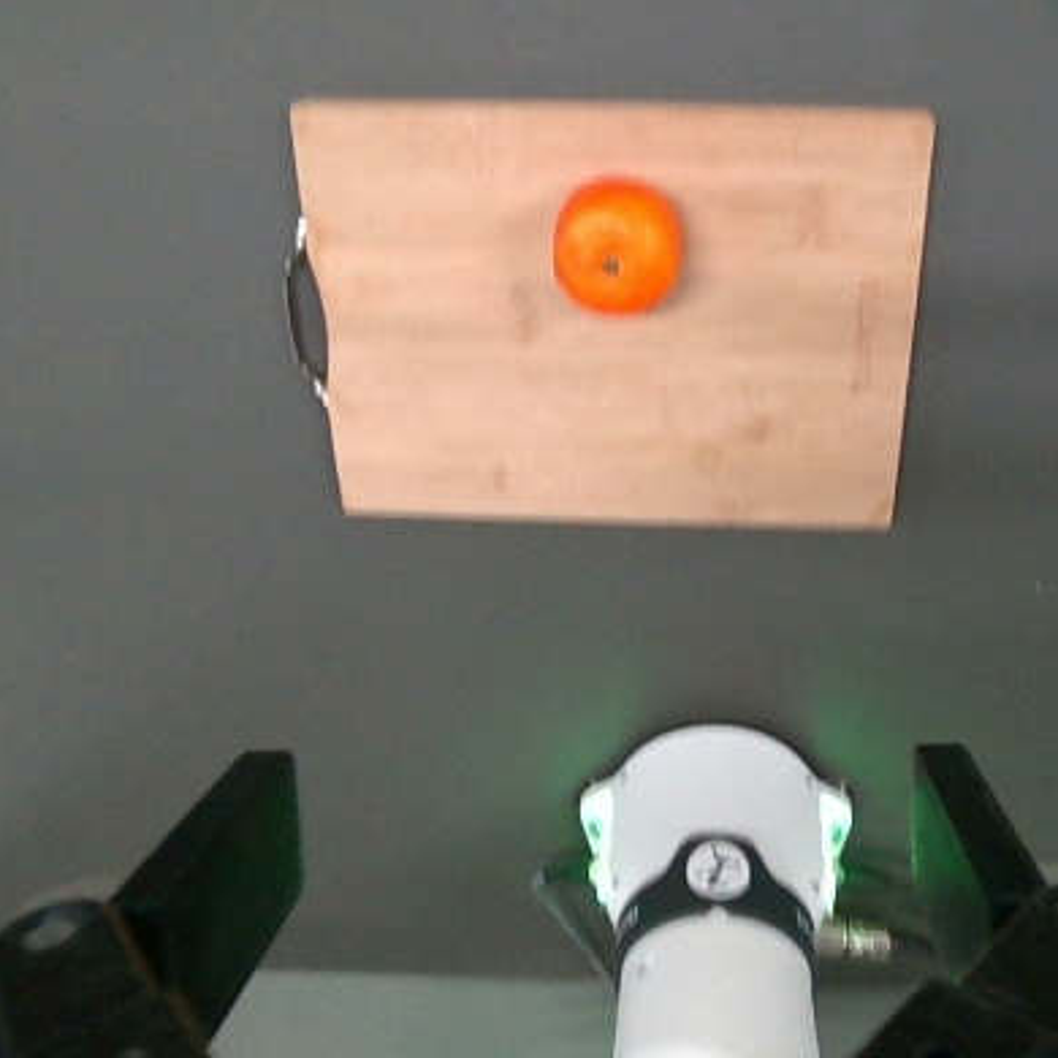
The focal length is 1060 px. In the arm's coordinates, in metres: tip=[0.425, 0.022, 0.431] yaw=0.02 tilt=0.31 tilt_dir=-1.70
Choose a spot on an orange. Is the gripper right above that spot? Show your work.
Orange: at (617, 237)
Spot straight below the gripper: (691, 230)
Gap right in the picture ≈ -0.034 m
Gap up in the picture ≈ 0.008 m
Picture right, in the arm's axes = (cos(yaw), sin(yaw)) = (cos(0.02), sin(0.02)) = (1.000, 0.020)
Picture up, in the arm's axes = (-sin(yaw), cos(yaw)) = (-0.020, 1.000)
Move = gap right × picture right + gap up × picture up = -0.034 × (1.000, 0.020) + 0.008 × (-0.020, 1.000) = (-0.034, 0.007) m
Target = tip + move = (0.425, 0.022) + (-0.034, 0.007) = (0.391, 0.029) m
Distance to move = √((-0.034)² + 0.007²) = 0.035 m
Lined up (within 0.02 m)? 0.035 ≥ 0.02, so no
